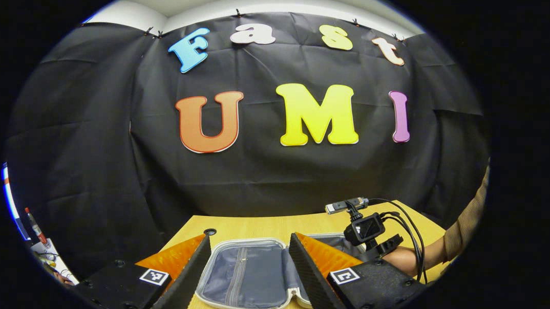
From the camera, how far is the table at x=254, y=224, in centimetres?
60.0
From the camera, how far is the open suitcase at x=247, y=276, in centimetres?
27.6
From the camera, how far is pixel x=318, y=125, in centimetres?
64.0
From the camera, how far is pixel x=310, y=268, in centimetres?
7.9
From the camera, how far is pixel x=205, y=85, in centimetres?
61.7
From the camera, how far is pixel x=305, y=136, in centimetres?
64.2
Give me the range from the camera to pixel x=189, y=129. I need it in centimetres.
62.2
